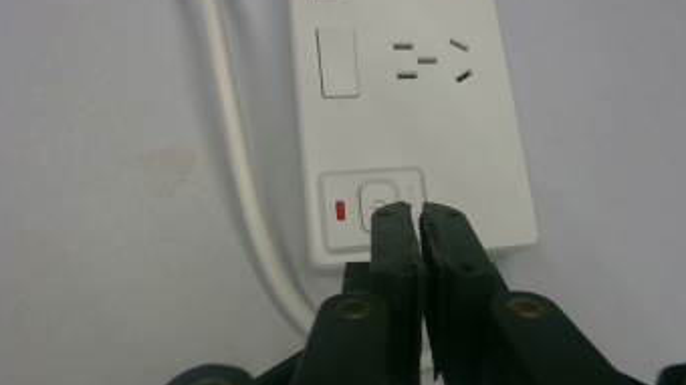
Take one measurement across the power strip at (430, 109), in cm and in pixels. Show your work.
Physical span: about 8.3 cm
Edge pixels: (299, 121), (513, 102)
Apparent span = sqrt((513 - 299)^2 + (121 - 102)^2) = 215 px
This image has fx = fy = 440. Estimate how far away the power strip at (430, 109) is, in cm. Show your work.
Distance from the camera = focal length * physical span / apparent span = 440 * 8.3 / 215 = 17.0 cm
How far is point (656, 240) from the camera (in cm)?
19.8
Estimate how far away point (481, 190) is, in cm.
16.3
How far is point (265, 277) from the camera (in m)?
0.168
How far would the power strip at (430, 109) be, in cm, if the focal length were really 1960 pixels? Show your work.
Distance from the camera = focal length * physical span / apparent span = 1960 * 8.3 / 215 = 75.7 cm
